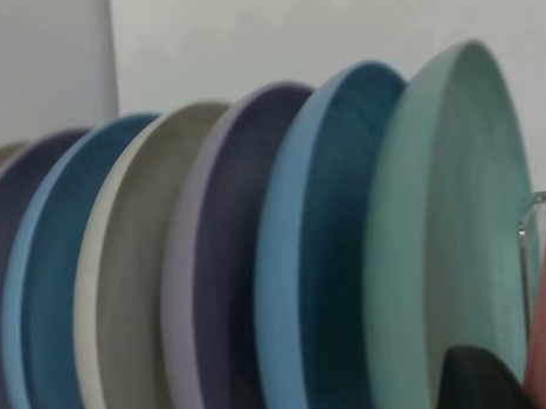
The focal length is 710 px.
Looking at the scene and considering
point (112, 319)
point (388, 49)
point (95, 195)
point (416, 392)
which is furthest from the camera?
point (388, 49)

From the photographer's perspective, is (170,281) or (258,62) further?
(258,62)

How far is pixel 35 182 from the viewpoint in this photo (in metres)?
0.305

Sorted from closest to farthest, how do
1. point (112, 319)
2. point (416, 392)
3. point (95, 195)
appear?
point (416, 392) < point (112, 319) < point (95, 195)

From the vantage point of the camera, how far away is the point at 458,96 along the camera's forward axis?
0.964 ft

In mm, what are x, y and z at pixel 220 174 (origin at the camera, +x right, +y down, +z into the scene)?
(-19, -11, 254)

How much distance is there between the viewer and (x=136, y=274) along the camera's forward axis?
261 millimetres

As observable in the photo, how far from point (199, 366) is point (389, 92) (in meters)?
0.142

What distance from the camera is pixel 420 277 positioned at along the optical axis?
0.199 meters

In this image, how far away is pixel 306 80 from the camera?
0.423m

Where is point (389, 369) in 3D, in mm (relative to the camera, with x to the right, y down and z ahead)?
(34, 48, 207)

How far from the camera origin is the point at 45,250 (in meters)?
0.262

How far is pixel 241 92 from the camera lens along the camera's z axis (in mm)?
439

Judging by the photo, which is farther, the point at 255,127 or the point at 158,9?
the point at 158,9

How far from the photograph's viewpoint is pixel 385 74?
292 mm

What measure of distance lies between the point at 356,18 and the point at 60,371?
0.260 meters

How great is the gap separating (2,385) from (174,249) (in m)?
0.107

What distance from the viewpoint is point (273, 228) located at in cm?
22.0

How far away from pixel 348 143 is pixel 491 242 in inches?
3.74

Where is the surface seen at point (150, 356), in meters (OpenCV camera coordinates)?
(-0.046, 0.057, 0.264)

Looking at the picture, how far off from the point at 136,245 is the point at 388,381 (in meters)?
0.107

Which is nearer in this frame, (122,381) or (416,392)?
(416,392)

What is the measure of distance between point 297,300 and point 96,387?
0.260 feet
